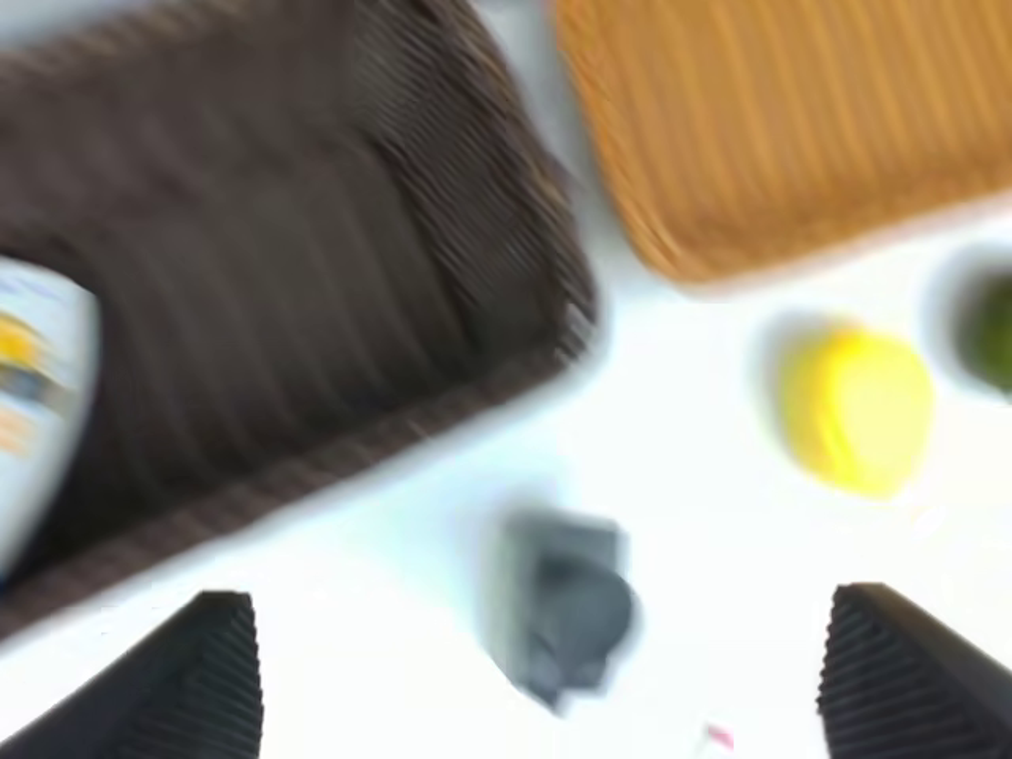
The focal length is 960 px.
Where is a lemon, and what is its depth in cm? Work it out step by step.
Pixel: (854, 404)
Endpoints: (834, 485), (870, 328)
Size in the image = √((870 - 834)² + (485 - 328)²) = 161 px
Actual size ≈ 7.2 cm
Depth = focal length · actual size / size in the image = 960 · 7.2 / 161 = 42.9 cm
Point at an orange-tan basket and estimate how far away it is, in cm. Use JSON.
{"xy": [791, 128], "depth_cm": 46.9}
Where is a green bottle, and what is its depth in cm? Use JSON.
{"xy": [562, 607], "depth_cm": 31.8}
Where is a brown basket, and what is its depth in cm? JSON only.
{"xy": [522, 176], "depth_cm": 36.3}
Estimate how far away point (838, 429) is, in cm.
41.7
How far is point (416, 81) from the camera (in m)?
0.389
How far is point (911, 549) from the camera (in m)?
0.464
